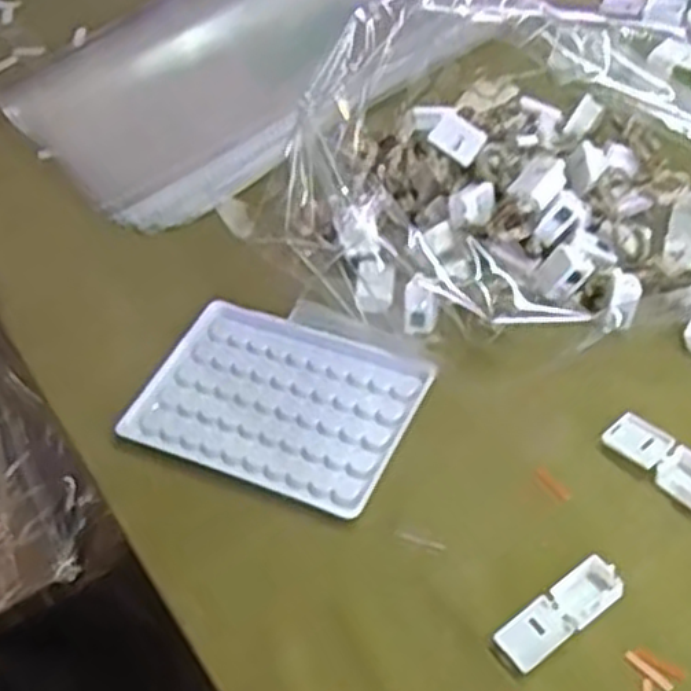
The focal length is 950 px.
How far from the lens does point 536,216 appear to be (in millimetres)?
474

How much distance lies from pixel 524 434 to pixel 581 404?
0.107 ft

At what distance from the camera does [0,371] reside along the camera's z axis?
0.548 metres

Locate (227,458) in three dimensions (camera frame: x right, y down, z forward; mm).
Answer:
(-55, 54, 446)

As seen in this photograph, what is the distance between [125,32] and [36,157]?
113 mm

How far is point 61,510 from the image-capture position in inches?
19.41

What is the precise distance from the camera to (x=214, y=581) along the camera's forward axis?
0.406m

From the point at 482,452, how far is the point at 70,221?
0.950 ft

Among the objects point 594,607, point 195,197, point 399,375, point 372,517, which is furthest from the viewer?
point 195,197

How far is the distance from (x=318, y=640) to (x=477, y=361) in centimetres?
15.7

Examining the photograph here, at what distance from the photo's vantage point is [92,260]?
1.803 ft

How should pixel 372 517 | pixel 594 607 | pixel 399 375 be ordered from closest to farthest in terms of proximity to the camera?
pixel 594 607 < pixel 372 517 < pixel 399 375

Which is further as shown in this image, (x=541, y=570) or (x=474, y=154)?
(x=474, y=154)

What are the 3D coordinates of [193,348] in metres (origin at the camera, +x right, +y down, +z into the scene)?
(-0.077, 0.003, 0.491)

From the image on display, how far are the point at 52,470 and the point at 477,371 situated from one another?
23.1cm

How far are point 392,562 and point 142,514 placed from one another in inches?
4.64

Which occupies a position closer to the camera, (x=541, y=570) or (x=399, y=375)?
(x=541, y=570)

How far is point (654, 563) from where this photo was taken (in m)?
0.390

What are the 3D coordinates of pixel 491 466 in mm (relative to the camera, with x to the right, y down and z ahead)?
(67, 56, 427)

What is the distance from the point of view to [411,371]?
46.5 centimetres

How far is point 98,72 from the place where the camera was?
0.654 metres

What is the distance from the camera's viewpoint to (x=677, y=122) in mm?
417

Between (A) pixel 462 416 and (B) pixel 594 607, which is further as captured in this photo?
(A) pixel 462 416
